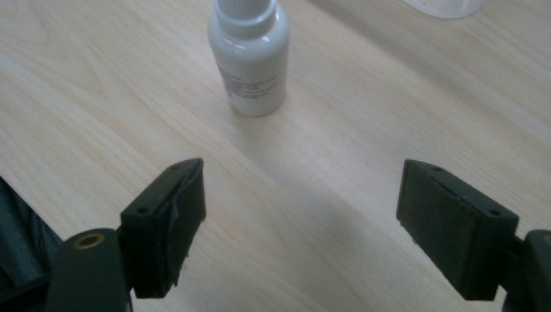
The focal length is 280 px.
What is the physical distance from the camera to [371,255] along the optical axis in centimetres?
13.1

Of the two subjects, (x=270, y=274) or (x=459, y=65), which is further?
(x=459, y=65)

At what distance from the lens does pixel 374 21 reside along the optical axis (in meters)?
0.161

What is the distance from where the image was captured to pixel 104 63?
15.6 centimetres

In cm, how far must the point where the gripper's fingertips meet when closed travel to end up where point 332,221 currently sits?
3.8

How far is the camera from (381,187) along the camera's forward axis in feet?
0.455

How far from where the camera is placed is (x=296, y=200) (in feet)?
0.450

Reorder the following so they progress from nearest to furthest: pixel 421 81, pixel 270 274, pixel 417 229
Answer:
1. pixel 417 229
2. pixel 270 274
3. pixel 421 81

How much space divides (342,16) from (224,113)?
89 millimetres

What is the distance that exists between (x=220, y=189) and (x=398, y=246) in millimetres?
89

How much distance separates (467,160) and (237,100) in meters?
0.119

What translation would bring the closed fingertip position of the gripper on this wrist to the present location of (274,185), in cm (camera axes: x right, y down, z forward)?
(-0.9, 0.8, 2.7)

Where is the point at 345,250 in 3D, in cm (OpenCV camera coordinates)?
(3.3, 4.4, 13.2)

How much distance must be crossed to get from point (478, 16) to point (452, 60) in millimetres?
34

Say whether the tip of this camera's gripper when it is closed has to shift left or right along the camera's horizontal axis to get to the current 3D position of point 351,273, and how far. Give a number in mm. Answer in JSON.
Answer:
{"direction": "right", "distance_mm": 26}

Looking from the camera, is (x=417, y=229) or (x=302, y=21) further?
(x=302, y=21)

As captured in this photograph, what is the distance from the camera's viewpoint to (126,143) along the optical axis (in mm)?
145

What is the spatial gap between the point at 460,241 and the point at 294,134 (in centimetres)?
9.0

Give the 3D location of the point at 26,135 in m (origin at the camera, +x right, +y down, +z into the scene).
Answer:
(-0.130, -0.010, 0.146)

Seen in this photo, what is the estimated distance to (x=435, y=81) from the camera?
15.2cm

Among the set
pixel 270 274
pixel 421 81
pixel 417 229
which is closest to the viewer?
pixel 417 229

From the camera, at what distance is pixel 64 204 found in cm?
13.8

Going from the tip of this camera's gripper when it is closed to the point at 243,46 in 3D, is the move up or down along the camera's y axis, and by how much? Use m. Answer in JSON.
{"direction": "up", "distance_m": 0.044}

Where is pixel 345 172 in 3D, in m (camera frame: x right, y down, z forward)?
(0.035, 0.008, 0.140)

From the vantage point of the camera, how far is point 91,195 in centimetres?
13.9

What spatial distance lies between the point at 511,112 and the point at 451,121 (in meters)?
0.033
